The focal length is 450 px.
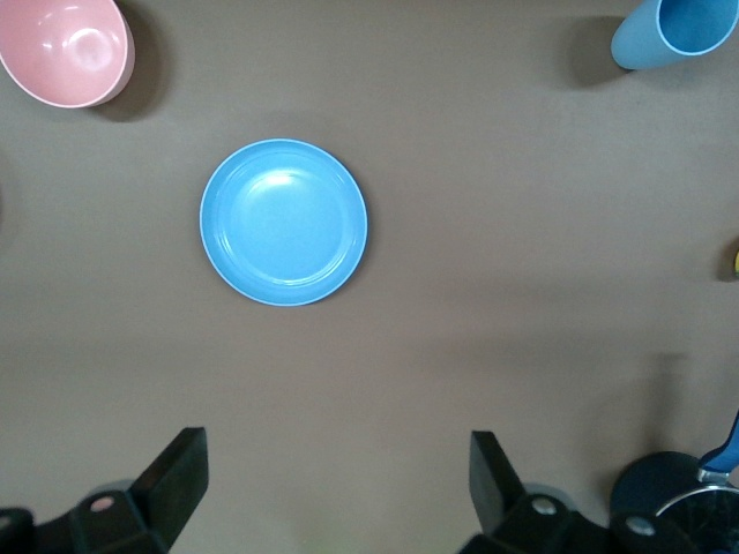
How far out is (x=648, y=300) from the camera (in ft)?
1.908

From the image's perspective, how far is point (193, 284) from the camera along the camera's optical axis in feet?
1.864

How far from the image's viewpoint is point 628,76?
0.525 m

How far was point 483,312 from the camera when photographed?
581 mm

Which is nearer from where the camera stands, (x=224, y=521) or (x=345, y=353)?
(x=345, y=353)

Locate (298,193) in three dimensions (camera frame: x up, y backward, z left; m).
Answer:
(0.103, -0.540, 0.089)

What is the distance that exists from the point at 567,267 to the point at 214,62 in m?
0.497

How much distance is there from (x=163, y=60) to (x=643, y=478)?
809 mm

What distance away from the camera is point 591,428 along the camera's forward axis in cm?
61.9

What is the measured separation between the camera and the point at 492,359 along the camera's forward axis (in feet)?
1.951

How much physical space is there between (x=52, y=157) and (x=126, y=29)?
0.623ft

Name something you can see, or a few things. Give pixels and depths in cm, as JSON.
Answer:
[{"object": "small deep pink bowl", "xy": [64, 49], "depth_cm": 50.1}, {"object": "light blue cup", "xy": [676, 30], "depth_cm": 49.2}]

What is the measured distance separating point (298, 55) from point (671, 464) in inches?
28.19

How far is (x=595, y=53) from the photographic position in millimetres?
519

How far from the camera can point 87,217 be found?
0.549 meters

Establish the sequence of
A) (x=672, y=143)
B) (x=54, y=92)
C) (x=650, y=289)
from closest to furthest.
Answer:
(x=54, y=92)
(x=672, y=143)
(x=650, y=289)

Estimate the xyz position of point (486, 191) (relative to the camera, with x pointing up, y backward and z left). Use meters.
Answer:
(0.108, -0.549, -0.141)
